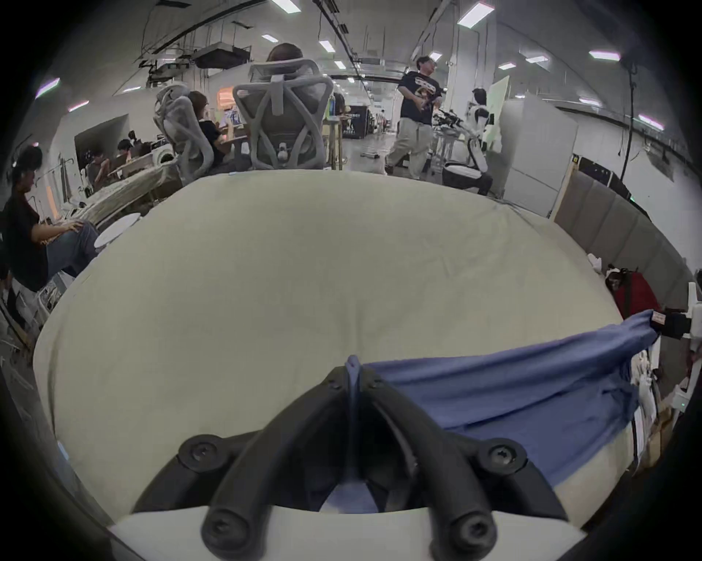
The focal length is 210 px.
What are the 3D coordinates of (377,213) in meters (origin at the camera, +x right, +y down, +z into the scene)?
(0.066, -0.173, 0.512)

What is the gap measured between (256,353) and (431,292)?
0.262 m

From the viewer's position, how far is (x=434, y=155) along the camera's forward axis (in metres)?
3.119

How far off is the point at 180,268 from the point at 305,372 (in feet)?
1.062

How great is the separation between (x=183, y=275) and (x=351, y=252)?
32.1 cm

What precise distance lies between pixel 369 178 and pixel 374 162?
322.9 centimetres

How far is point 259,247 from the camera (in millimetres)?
371

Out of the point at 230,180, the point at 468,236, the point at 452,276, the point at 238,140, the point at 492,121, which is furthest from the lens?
the point at 492,121

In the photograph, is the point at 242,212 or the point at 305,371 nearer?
the point at 305,371

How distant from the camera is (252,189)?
0.642 m

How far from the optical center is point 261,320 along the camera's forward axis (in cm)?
25.3

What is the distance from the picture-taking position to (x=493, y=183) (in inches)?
102.74

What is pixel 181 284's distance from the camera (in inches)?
11.29

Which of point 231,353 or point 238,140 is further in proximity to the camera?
point 238,140

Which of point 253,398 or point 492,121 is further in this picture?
point 492,121

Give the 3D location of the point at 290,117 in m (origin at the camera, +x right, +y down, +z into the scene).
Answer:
(-0.316, -0.850, 0.830)

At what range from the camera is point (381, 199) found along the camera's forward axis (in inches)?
23.17

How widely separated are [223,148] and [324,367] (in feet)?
5.235

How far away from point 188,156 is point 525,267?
5.875 feet

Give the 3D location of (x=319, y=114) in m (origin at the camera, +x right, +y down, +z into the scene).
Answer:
(-0.170, -0.889, 0.868)

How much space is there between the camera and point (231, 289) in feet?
0.944

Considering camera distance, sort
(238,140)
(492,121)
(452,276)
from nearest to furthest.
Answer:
1. (452,276)
2. (238,140)
3. (492,121)

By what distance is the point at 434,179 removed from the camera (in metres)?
2.792
